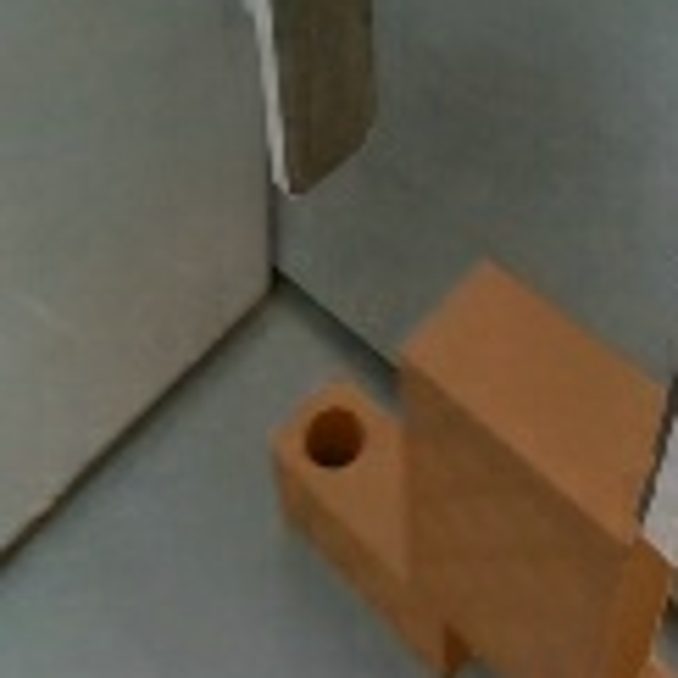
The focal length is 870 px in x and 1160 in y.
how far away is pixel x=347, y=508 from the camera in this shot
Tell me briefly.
256 mm, roughly.
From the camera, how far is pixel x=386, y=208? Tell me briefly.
Pixel x=386, y=208 sits about 322 mm away.
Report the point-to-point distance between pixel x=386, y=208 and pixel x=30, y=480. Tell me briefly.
It comes to 141 mm.
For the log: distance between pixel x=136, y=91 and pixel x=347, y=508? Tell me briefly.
Roughly 143 mm.
